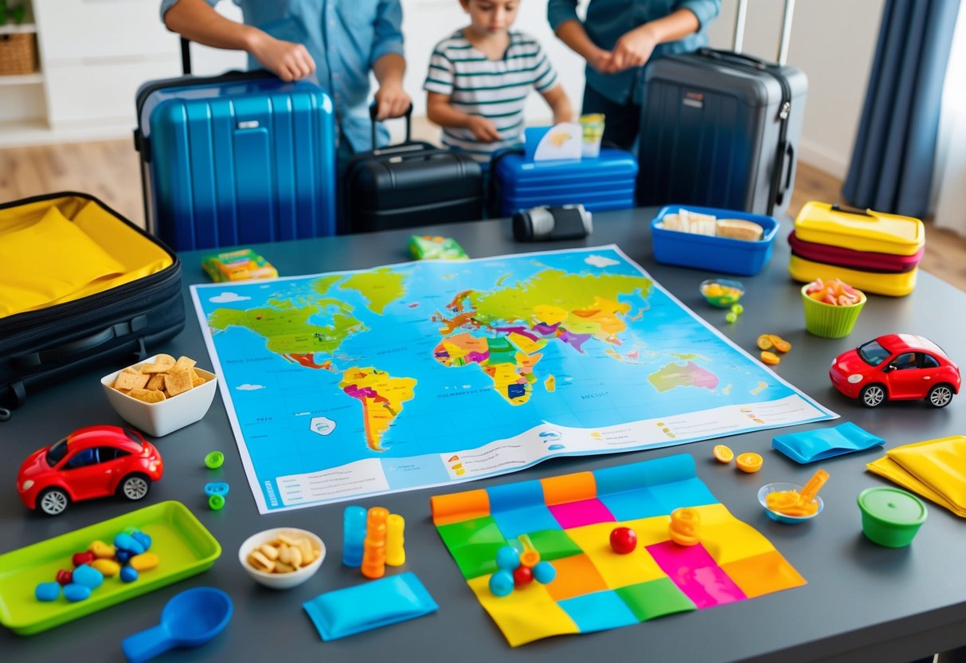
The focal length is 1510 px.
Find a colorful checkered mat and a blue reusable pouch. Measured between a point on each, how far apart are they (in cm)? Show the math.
Colorful checkered mat: pixel (590, 553), depth ≈ 193.8 cm
Blue reusable pouch: pixel (369, 606), depth ≈ 183.3 cm
Offset in the image plane ≈ 28.1 cm
Depth offset = 193.8 - 183.3 = 10.5 cm
Straight-line distance = √(offset in the image plane² + depth offset²) = √(28.1² + 10.5²) = 30.0 cm
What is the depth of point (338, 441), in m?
2.11
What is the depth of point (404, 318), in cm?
243.5
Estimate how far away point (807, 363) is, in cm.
234.0
